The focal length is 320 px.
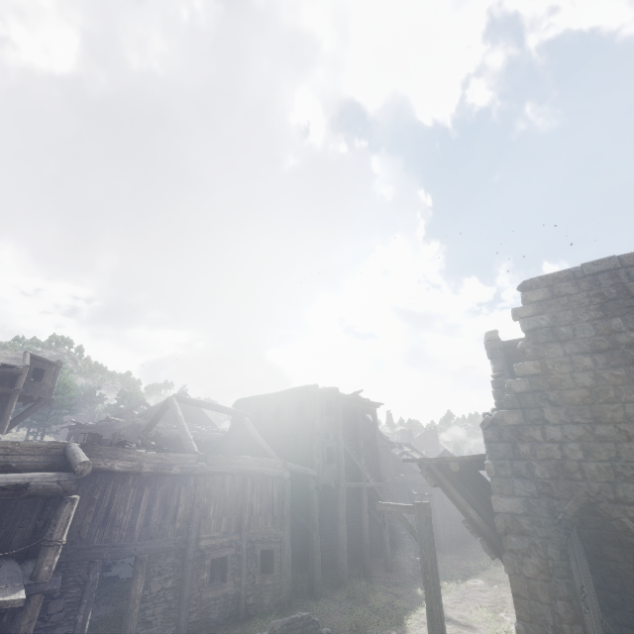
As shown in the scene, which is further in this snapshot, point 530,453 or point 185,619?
point 185,619

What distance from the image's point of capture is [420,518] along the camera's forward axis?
778 cm

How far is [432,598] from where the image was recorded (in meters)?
7.10

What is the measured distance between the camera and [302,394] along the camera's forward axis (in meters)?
21.2

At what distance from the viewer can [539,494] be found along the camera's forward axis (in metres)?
7.70

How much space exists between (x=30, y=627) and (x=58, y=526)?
1.98m

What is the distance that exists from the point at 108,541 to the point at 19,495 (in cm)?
401

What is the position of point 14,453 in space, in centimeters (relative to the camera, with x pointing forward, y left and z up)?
(965, 921, -415)

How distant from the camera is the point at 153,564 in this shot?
1121cm

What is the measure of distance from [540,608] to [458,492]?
2689 mm

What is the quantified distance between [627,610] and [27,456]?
19087mm

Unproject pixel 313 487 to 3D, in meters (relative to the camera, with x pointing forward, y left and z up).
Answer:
(17.50, 0.19, -9.43)

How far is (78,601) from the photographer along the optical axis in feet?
31.6

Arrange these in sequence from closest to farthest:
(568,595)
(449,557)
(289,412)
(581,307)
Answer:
(568,595) < (581,307) < (289,412) < (449,557)

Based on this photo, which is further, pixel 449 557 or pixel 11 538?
pixel 449 557

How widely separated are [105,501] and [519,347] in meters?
14.2

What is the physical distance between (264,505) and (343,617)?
555 cm

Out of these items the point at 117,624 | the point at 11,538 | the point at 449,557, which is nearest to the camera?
the point at 11,538

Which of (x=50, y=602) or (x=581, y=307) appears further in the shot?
(x=50, y=602)

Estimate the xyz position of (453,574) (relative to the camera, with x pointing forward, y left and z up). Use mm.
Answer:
(20672, -8882, -16764)

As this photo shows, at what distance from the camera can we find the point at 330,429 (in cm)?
2055

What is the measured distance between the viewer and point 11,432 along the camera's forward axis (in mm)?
52531

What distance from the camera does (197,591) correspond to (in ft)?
39.0
